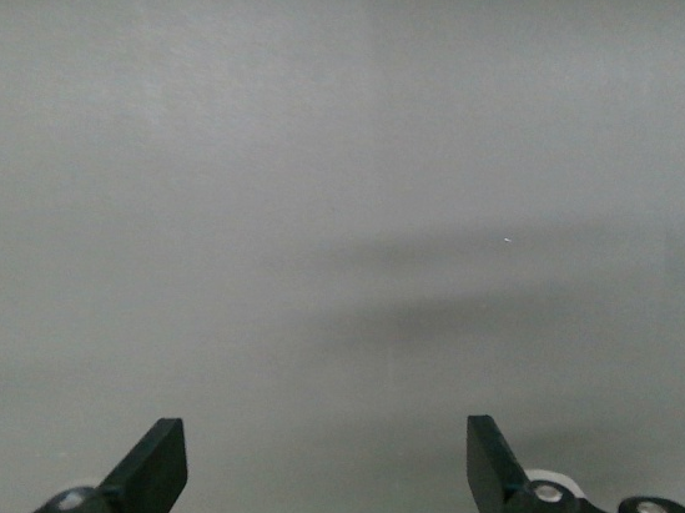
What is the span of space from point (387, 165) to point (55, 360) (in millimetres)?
409

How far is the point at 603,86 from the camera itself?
495 mm

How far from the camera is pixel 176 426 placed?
0.488 ft

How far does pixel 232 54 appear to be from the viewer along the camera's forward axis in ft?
1.53

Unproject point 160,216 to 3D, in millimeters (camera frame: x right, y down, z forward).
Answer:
(-185, -40, 496)

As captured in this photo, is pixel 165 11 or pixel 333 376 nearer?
pixel 165 11

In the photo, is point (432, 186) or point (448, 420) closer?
point (432, 186)

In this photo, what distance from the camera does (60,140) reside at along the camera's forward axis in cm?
47.4

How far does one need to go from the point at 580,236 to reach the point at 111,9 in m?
0.53

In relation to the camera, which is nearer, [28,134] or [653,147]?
[28,134]

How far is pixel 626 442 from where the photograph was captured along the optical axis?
1.934ft

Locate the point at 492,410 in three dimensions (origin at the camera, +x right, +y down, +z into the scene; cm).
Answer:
(17.9, 18.3, 56.7)

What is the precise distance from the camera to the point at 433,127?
494 millimetres

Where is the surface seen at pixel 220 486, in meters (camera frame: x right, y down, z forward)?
(-0.144, 0.271, 0.566)

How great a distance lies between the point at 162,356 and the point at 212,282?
0.10 m

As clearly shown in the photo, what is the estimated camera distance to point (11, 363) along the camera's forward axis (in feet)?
1.70

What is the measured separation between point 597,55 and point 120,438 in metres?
0.66

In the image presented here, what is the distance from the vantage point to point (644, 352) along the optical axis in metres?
0.56

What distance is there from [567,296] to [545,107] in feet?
0.69

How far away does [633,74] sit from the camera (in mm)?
494

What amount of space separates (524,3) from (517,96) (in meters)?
0.09
